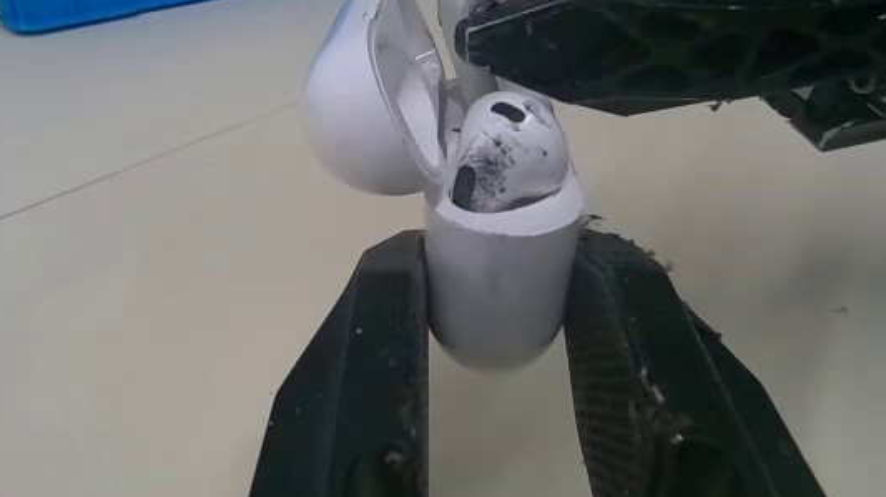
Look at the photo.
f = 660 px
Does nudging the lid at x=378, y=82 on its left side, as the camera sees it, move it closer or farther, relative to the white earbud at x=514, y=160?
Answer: closer
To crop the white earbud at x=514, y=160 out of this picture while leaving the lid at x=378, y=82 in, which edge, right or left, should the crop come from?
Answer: right
